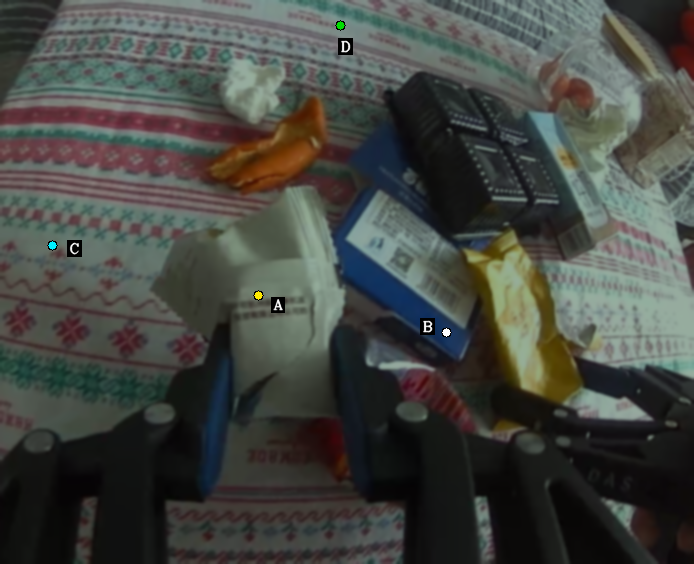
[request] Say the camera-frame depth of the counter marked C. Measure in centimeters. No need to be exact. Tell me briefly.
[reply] Depth: 16 cm.
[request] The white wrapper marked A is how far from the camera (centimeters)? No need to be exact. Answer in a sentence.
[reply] It's about 11 cm away.
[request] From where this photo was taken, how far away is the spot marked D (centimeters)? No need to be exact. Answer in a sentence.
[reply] I'd say 28 cm.
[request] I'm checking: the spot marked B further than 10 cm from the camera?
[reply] yes
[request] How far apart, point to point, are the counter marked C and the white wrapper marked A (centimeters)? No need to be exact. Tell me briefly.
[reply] approx 13 cm
